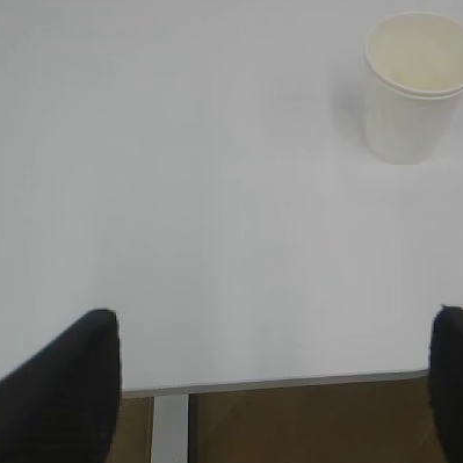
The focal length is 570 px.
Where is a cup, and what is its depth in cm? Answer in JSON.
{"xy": [422, 57], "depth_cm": 40.7}
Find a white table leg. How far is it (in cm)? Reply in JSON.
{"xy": [169, 409], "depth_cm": 102.8}
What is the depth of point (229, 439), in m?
1.00
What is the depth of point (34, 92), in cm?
48.1
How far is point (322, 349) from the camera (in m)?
0.36
